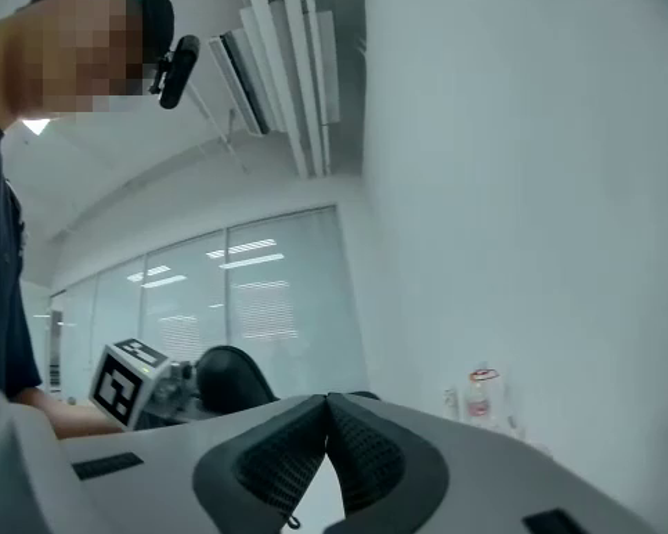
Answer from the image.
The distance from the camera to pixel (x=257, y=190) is 2.144 m.
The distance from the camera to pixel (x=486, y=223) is 0.478 m.
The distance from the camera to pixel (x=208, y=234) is 2.007 m.
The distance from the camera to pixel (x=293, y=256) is 1.853 m.
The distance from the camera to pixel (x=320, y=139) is 1.717 m.
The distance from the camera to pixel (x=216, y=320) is 1.688 m.
